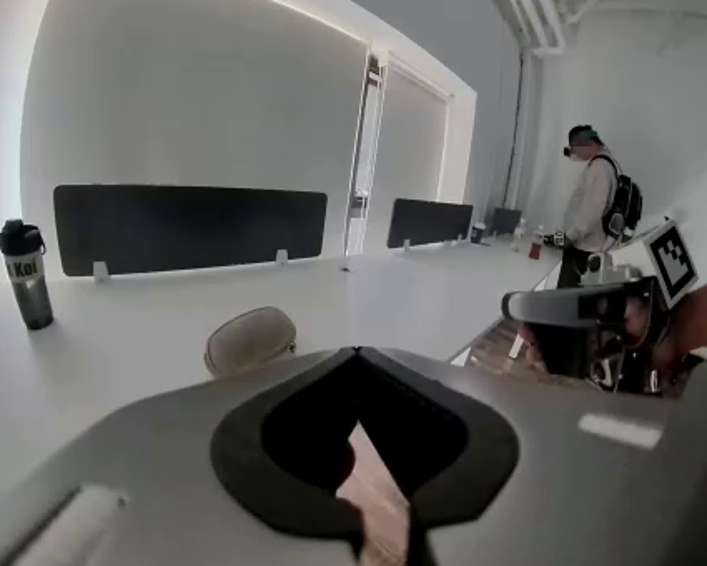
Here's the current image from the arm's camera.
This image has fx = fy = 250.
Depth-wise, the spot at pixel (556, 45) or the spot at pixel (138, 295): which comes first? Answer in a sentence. The spot at pixel (138, 295) is in front.
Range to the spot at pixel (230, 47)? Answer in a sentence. It's about 552 millimetres away.
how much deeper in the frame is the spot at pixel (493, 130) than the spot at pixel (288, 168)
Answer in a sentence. The spot at pixel (493, 130) is farther by 743 millimetres.
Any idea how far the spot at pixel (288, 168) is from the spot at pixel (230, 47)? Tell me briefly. Around 490 millimetres, point to point.
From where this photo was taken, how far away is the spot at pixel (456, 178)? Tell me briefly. Roughly 1567 millimetres.
